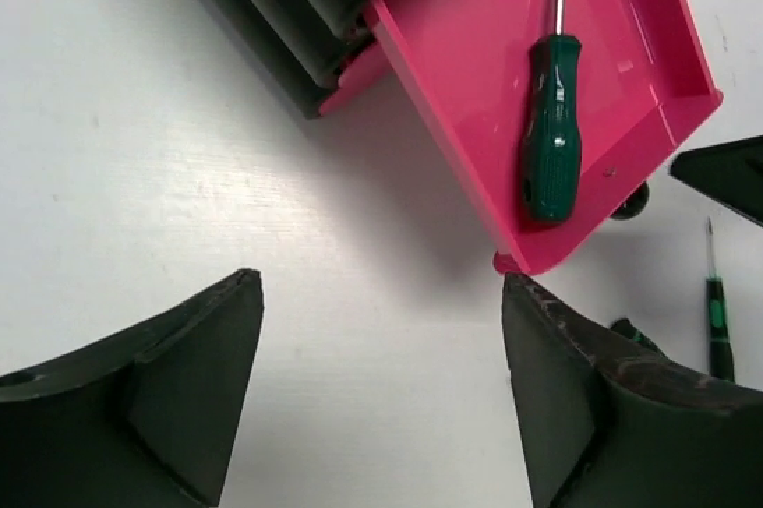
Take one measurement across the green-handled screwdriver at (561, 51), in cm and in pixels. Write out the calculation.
Real size ≈ 2.6 cm
Edge pixels: (532, 51), (580, 51)
Apparent size = 580 - 532 = 48 px
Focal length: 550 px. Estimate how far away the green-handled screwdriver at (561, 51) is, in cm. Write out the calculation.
Distance from the camera = focal length * real size / apparent size = 550 * 2.6 / 48 = 29.8 cm
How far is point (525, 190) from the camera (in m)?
0.291
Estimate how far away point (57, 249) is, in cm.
32.0
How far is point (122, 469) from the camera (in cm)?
7.7
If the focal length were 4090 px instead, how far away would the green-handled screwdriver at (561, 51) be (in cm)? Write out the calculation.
Distance from the camera = focal length * real size / apparent size = 4090 * 2.6 / 48 = 221.5 cm
